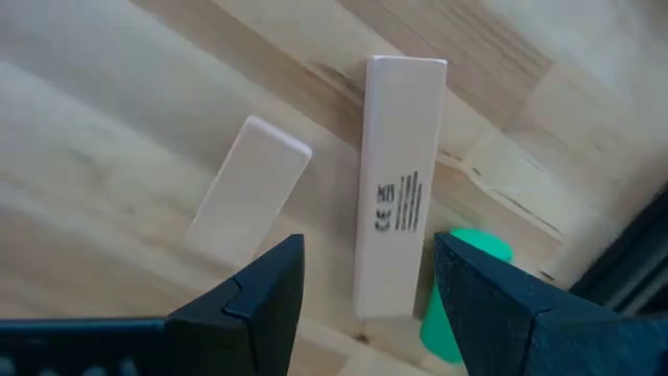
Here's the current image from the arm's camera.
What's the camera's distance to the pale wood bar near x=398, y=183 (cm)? Approximately 15.4cm
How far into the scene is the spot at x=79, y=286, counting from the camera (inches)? Approximately 6.4in
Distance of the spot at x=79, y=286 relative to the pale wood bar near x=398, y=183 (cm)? Approximately 16.0cm
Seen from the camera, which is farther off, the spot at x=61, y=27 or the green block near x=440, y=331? The green block near x=440, y=331
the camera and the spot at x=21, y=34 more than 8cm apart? Yep
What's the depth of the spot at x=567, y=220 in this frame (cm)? Approximately 19.3cm
